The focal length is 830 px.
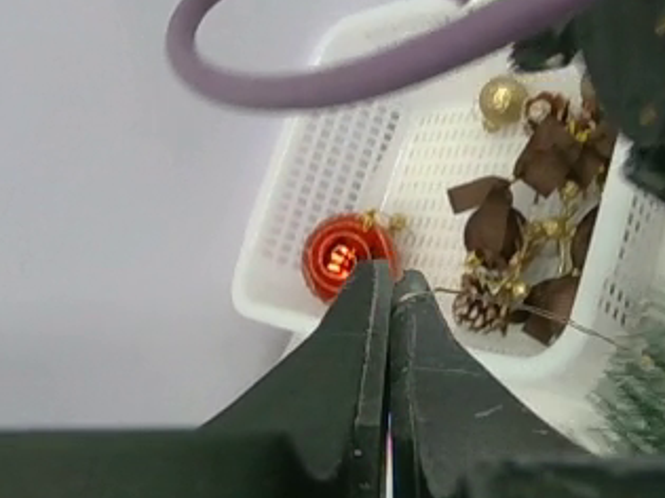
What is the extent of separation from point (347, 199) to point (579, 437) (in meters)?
0.310

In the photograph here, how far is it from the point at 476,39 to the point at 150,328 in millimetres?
617

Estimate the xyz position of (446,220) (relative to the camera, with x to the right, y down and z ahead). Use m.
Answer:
(0.091, -0.023, 0.656)

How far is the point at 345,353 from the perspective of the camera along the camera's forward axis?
0.102 meters

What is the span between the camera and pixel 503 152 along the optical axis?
0.630m

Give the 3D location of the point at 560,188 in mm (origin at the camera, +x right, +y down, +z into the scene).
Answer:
(147, -39, 521)

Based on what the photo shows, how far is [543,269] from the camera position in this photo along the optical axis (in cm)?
54.4

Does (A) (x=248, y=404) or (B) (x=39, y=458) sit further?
(A) (x=248, y=404)

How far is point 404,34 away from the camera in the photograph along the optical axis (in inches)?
26.09

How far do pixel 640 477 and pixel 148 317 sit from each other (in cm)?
70.0

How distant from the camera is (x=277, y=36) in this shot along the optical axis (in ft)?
2.271

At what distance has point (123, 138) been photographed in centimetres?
65.5

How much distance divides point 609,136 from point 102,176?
15.14 inches

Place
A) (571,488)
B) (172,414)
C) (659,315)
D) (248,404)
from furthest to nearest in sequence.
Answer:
(172,414) → (659,315) → (248,404) → (571,488)

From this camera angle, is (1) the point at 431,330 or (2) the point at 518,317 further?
(2) the point at 518,317

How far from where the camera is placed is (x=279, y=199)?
27.34 inches

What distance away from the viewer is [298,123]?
697 millimetres

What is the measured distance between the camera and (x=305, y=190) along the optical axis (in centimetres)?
70.6

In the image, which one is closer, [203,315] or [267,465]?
[267,465]

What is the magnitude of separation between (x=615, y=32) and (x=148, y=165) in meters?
0.549

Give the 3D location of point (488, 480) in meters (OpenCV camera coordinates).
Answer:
(0.006, 0.009, 0.034)

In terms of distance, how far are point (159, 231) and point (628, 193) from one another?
0.405m

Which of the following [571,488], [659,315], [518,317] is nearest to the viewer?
[571,488]
